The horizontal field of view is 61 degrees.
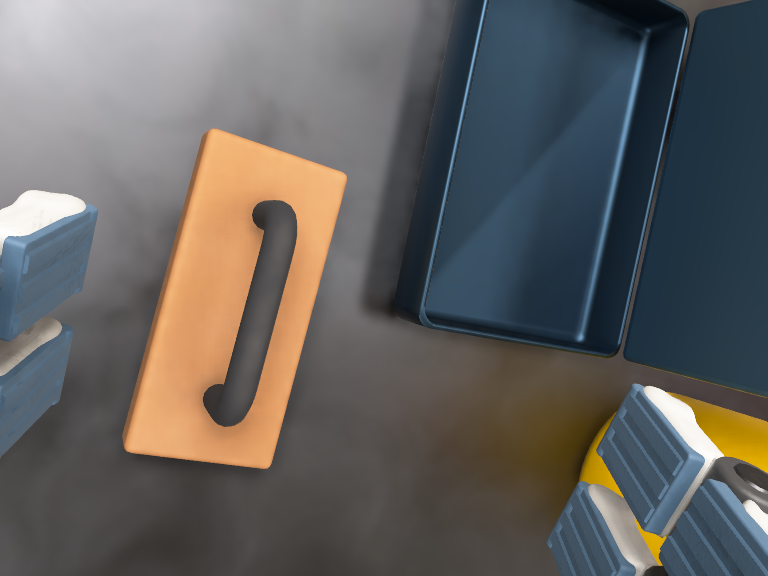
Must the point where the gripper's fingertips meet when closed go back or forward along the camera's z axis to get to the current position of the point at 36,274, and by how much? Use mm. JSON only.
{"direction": "back", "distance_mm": 33}

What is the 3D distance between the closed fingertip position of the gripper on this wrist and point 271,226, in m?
0.101

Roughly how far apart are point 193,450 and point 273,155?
12.2cm

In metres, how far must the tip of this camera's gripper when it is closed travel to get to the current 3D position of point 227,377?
0.097

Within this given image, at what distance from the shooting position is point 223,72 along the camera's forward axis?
0.869 ft

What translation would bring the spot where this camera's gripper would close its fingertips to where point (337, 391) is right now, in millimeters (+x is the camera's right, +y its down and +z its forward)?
(-13, 25, 155)

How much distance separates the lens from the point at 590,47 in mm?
335

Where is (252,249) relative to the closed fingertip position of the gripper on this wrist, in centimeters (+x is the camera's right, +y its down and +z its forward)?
(-4.4, -3.8, 11.3)

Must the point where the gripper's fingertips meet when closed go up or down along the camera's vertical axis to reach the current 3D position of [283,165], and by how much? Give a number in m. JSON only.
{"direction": "up", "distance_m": 0.072}

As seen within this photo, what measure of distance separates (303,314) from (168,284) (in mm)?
55

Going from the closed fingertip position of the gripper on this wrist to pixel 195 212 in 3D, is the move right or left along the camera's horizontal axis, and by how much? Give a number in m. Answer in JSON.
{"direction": "left", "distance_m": 0.064}

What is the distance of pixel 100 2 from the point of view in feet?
0.800

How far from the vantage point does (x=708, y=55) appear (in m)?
0.312

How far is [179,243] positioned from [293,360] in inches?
2.62

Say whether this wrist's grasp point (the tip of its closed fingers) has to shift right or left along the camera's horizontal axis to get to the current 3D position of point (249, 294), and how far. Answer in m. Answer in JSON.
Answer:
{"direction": "left", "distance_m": 0.039}

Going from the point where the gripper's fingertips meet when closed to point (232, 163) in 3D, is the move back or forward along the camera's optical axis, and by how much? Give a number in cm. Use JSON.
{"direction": "forward", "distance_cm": 10.6}

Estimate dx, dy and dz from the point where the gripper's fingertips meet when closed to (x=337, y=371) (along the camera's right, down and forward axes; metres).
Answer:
(-0.013, 0.016, 0.154)

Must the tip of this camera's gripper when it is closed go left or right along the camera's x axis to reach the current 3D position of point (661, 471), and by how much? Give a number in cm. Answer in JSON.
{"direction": "right", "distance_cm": 6.3}

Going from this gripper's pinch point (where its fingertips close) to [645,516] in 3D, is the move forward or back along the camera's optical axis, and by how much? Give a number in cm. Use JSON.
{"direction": "back", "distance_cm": 2.0}

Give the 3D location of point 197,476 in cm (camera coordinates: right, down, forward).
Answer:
(-8.0, 8.1, 27.9)
